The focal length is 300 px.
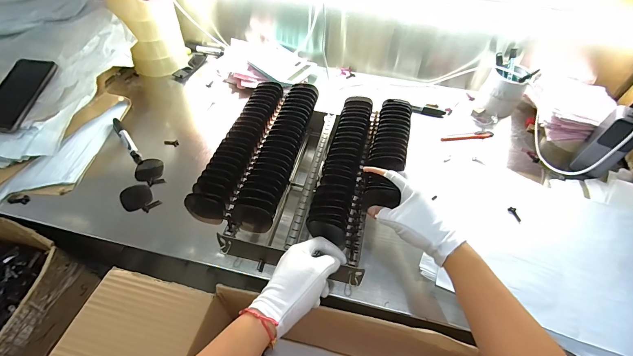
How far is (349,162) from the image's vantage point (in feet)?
1.479

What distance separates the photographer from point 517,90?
0.664m

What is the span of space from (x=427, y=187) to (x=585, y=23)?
63.4 centimetres

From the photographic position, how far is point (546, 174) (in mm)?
608

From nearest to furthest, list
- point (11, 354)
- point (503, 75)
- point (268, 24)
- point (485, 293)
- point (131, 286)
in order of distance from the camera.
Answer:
1. point (485, 293)
2. point (131, 286)
3. point (11, 354)
4. point (503, 75)
5. point (268, 24)

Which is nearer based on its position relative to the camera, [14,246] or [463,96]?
[14,246]

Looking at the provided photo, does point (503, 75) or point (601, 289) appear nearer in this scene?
point (601, 289)

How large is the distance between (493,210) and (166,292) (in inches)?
21.02

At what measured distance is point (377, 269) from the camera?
543 millimetres

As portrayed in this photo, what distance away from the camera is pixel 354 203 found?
43.2cm

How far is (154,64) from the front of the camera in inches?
29.90

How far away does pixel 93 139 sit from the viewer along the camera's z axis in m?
0.599

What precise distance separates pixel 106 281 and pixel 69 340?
0.228 ft

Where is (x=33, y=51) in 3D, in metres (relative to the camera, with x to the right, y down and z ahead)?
(-0.568, -0.254, 0.601)

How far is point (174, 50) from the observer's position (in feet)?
2.522

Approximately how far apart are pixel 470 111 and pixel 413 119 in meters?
0.154

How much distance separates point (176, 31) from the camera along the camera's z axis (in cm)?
76.1

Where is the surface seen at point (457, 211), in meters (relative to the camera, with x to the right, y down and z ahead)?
(0.244, 0.058, 0.519)

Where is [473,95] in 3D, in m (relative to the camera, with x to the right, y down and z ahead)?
(0.398, -0.210, 0.757)

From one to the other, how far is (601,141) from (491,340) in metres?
0.483

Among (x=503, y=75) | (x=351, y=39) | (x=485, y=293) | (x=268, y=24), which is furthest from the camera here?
(x=351, y=39)

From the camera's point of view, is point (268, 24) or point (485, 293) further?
point (268, 24)

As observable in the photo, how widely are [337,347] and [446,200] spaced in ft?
1.016
